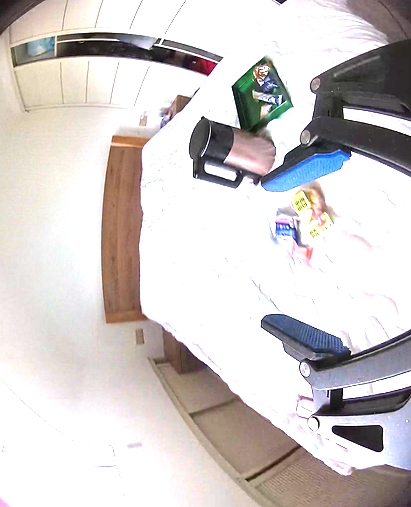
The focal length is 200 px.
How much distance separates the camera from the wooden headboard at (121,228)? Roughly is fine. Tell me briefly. The camera is 177 cm from the wooden headboard at (121,228).
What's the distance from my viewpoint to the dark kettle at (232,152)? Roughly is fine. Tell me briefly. Looks like 51 cm.
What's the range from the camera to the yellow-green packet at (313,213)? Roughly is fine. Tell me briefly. About 41 cm from the camera.
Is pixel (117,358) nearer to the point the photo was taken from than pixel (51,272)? nope
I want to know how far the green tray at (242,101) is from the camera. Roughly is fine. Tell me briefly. It's roughly 64 cm from the lens.
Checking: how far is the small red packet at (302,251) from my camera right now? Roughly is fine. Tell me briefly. About 46 cm.
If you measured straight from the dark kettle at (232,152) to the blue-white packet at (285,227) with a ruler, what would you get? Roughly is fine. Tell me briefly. About 25 cm, straight-line.
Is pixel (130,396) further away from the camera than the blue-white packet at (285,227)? yep
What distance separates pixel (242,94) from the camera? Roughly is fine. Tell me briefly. It's roughly 64 cm from the lens.
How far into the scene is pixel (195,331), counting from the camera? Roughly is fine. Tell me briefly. Approximately 99 cm.
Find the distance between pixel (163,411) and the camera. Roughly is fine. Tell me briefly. Depth: 110 cm.
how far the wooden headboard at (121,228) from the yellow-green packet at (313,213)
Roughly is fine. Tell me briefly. The distance is about 171 cm.
